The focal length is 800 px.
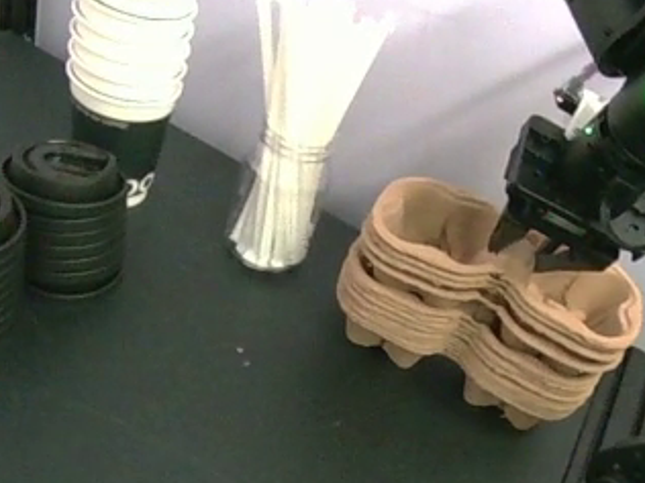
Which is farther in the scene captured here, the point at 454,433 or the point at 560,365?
the point at 454,433

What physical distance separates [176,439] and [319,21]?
0.304 meters

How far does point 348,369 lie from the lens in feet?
2.065

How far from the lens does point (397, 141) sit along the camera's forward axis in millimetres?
795

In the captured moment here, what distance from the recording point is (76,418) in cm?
52.3

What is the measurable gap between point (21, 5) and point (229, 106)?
0.260 m

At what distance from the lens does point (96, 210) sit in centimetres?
57.5

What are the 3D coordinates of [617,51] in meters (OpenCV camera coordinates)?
(0.165, -0.105, 0.452)

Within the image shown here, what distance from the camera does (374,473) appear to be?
554 millimetres

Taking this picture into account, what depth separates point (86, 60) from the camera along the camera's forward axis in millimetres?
628

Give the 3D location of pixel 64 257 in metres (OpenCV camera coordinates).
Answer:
(-0.183, 0.013, 0.580)

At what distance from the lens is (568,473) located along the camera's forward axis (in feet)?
1.987

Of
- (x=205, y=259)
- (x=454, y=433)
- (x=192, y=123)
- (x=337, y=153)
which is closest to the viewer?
(x=454, y=433)

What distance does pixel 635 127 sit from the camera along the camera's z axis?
43.6 cm

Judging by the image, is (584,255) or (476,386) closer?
(584,255)

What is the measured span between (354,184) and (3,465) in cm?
46.2

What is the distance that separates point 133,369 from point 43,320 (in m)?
0.074

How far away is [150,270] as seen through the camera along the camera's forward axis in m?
0.655

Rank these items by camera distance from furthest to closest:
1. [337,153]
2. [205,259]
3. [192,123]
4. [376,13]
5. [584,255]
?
[192,123] → [337,153] → [376,13] → [205,259] → [584,255]

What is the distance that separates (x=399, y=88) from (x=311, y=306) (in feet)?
0.771

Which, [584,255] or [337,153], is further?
[337,153]

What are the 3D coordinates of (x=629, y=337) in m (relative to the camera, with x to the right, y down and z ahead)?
(0.216, 0.067, 0.548)

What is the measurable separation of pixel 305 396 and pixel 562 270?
0.684ft
